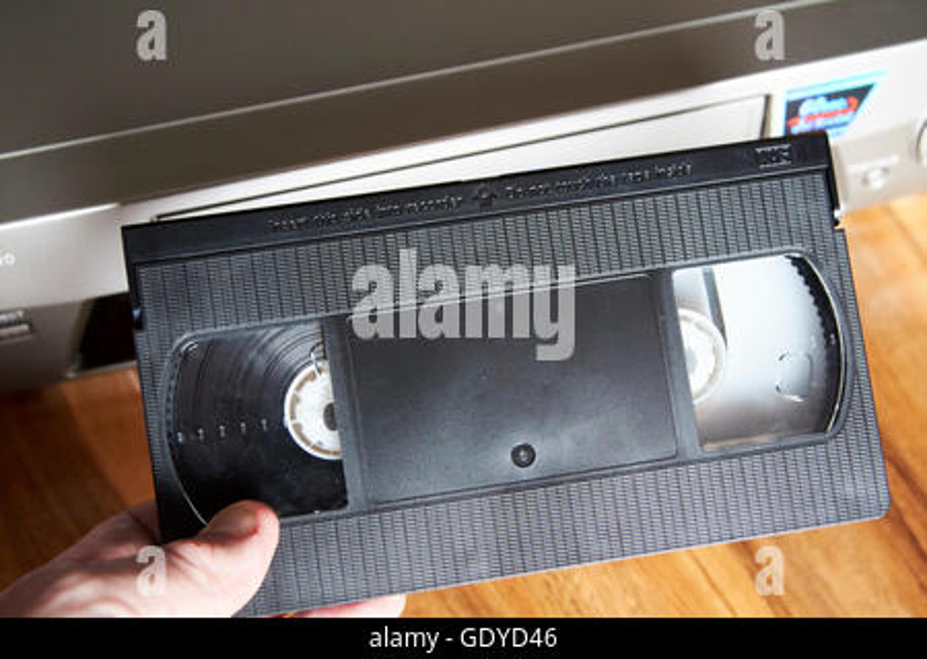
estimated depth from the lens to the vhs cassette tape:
41.9 centimetres.
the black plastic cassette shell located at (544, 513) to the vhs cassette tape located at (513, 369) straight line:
3.8 centimetres.
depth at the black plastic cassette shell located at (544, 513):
41.8 centimetres.
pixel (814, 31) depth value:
41.8 centimetres.
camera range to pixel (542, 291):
42.1 centimetres.
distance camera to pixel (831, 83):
42.0 centimetres.
